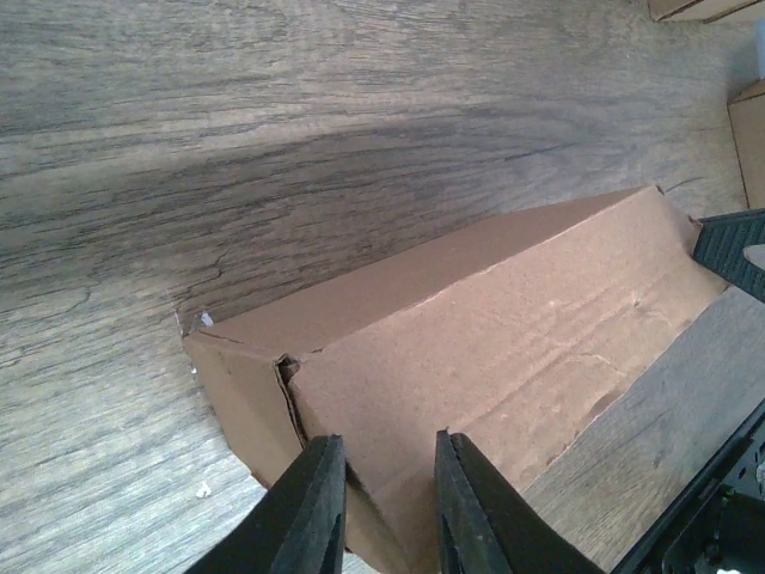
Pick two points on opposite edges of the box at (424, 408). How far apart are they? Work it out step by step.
Actual span: about 18.0 cm
Opposite edges: (253, 475), (715, 297)
Span in pixels = sqrt((715 - 253)^2 + (475 - 297)^2) = 495 px
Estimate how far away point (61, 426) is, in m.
0.154
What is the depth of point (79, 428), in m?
0.157
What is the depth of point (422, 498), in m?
0.097
